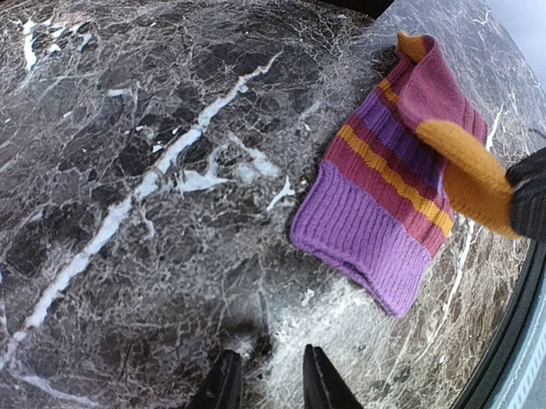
pixel column 37, row 247 z-depth - 0.089m
pixel column 303, row 180 z-depth - 0.131m
pixel column 108, row 396 z-depth - 0.085m
pixel column 283, row 317 z-depth - 0.115m
pixel column 255, row 244 z-depth - 0.118m
pixel column 361, row 135 z-depth - 0.141m
pixel column 277, row 236 range from camera - 0.122m
